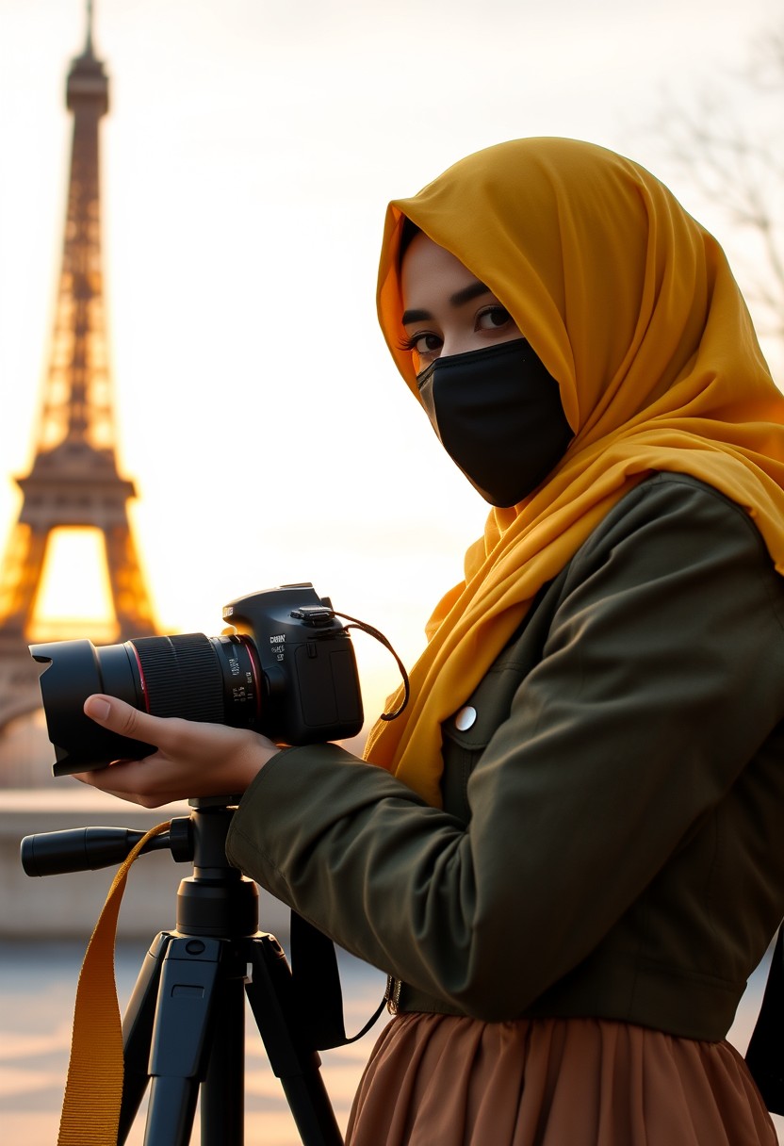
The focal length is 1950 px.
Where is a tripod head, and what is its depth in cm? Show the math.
Position in the image: (186, 843)
Endpoints: (25, 837), (254, 885)
Size in the image = √((254 - 25)² + (885 - 837)²) = 234 px
True size ≈ 19.8 cm
Distance = focal length · true size / size in the image = 1950 · 19.8 / 234 = 165.0 cm
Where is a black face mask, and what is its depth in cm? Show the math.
Position in the image: (498, 417)
Endpoints: (462, 354), (535, 487)
Size in the image = √((535 - 462)² + (487 - 354)²) = 152 px
True size ≈ 12.0 cm
Distance = focal length · true size / size in the image = 1950 · 12.0 / 152 = 153.9 cm
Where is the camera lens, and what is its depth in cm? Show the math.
Position in the image: (144, 688)
Endpoints: (43, 709), (257, 669)
Size in the image = √((257 - 43)² + (709 - 669)²) = 218 px
True size ≈ 17.1 cm
Distance = focal length · true size / size in the image = 1950 · 17.1 / 218 = 153.0 cm
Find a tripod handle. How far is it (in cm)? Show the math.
Position in the image: (98, 847)
Endpoints: (22, 856), (189, 838)
Size in the image = √((189 - 22)² + (856 - 838)²) = 168 px
True size ≈ 14.3 cm
Distance = focal length · true size / size in the image = 1950 · 14.3 / 168 = 166.0 cm
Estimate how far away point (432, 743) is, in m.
1.478
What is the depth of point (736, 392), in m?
1.522
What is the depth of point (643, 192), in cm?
159.0
